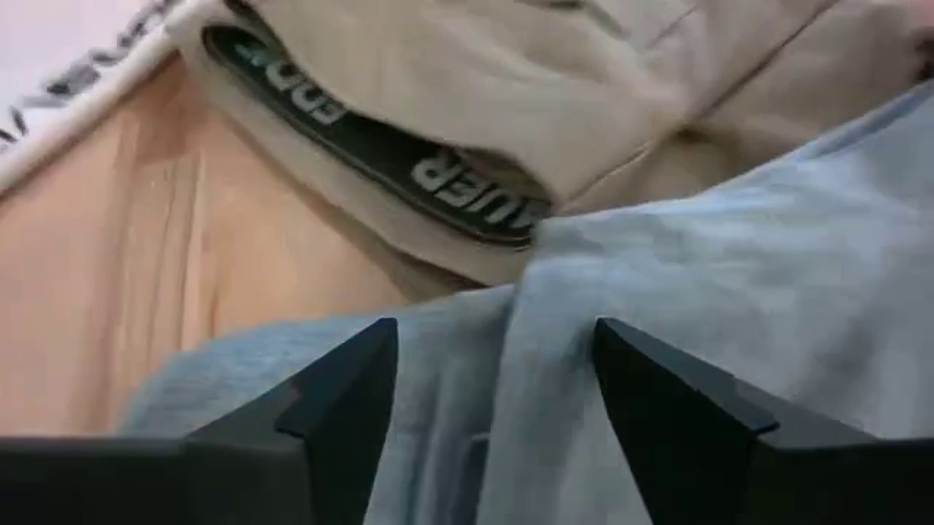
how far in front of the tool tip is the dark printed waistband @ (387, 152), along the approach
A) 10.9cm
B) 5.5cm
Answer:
A
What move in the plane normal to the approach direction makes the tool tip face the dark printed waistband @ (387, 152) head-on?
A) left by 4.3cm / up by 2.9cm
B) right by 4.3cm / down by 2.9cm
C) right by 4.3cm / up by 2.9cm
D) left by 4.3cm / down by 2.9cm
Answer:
A
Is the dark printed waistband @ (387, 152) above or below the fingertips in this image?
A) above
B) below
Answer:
A
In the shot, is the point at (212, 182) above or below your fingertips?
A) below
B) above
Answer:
B
